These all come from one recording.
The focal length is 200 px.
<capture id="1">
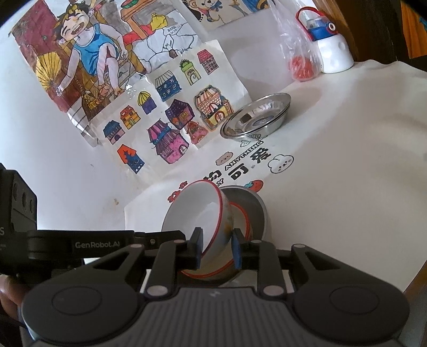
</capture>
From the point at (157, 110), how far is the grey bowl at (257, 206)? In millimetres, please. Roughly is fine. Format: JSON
{"estimate_mm": 365}
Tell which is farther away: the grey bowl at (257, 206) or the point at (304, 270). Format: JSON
{"estimate": "grey bowl at (257, 206)"}
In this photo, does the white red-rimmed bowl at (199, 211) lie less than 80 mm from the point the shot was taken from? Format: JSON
{"estimate": false}
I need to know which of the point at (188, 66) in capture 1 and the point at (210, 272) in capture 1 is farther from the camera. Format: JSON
{"estimate": "point at (188, 66) in capture 1"}
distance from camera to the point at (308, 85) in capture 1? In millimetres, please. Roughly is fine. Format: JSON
{"estimate_mm": 412}
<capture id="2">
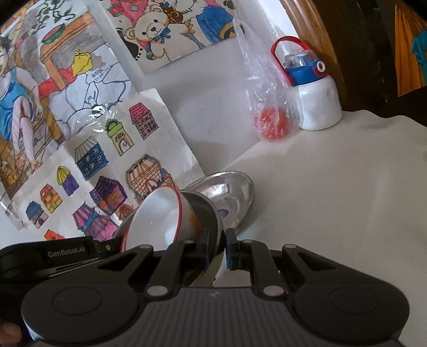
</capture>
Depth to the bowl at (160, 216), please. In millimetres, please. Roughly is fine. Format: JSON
{"estimate_mm": 174}
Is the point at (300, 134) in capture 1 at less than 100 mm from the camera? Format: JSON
{"estimate": false}
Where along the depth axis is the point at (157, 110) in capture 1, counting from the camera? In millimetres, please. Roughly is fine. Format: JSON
{"estimate_mm": 424}
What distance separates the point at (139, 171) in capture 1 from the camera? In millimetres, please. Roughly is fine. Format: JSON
{"estimate_mm": 476}
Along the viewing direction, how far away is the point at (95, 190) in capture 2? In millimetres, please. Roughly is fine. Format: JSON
{"estimate_mm": 304}
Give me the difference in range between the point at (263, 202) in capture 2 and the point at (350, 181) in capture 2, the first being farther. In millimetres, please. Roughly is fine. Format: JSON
{"estimate_mm": 58}
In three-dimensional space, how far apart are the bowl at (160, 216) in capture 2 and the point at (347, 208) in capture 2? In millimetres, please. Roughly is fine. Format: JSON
{"estimate_mm": 208}
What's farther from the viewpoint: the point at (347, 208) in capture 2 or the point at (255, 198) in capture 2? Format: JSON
{"estimate": "point at (255, 198) in capture 2"}
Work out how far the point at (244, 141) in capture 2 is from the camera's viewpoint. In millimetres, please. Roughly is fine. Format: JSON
{"estimate_mm": 415}
